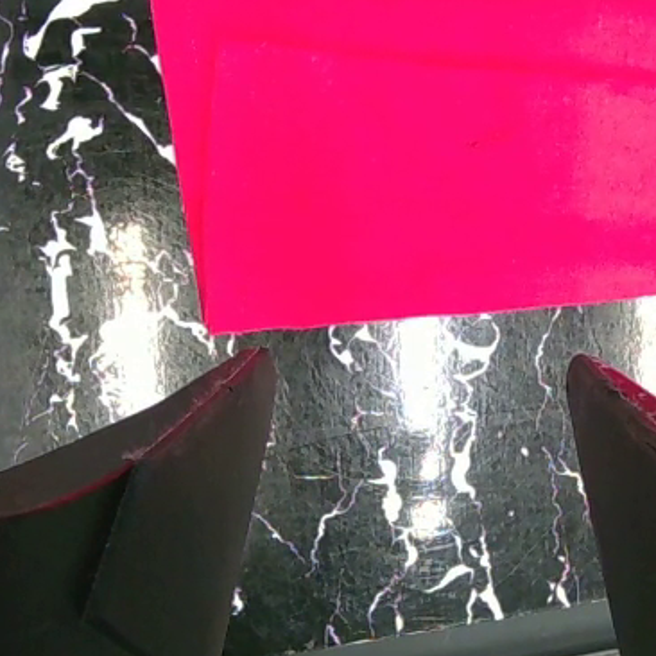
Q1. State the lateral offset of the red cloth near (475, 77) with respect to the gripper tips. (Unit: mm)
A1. 20 millimetres to the right.

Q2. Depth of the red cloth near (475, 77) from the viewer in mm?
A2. Roughly 290 millimetres.

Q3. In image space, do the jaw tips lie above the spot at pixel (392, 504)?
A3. Yes.

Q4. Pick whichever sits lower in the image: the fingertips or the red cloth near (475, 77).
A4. The fingertips.

